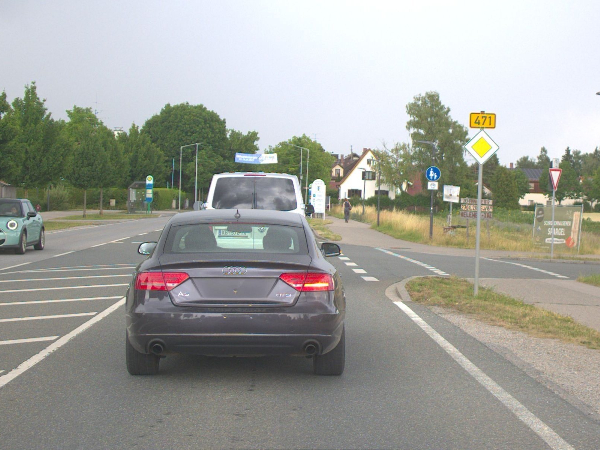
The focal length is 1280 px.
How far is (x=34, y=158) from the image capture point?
57.0 m

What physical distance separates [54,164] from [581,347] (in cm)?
5540

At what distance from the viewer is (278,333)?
9.64 m

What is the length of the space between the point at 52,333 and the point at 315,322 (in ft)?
17.3

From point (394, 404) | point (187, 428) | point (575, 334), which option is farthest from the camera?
point (575, 334)

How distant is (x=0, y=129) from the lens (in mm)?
54909

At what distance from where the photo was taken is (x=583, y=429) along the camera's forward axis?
8514 mm

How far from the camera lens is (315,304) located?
32.1ft

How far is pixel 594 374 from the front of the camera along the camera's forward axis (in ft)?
39.3

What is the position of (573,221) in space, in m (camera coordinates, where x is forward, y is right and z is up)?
(50.62, 10.79, 0.15)

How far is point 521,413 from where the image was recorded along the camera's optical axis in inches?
362

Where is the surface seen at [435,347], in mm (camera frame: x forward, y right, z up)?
(13135, 1386, -1246)

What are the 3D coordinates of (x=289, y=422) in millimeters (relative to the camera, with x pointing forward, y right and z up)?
(8734, -69, -1334)

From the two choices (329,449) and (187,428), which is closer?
(329,449)

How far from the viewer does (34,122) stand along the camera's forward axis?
67.5m

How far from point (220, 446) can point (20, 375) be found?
3555 mm

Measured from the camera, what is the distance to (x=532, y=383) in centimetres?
1065

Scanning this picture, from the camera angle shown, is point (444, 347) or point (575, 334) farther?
point (575, 334)

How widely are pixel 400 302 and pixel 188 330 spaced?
9.63 meters

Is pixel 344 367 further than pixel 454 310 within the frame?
No

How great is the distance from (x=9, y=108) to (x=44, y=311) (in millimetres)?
41345

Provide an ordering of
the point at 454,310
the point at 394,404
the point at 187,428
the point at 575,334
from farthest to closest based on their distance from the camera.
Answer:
the point at 454,310, the point at 575,334, the point at 394,404, the point at 187,428

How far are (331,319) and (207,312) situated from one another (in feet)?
3.12
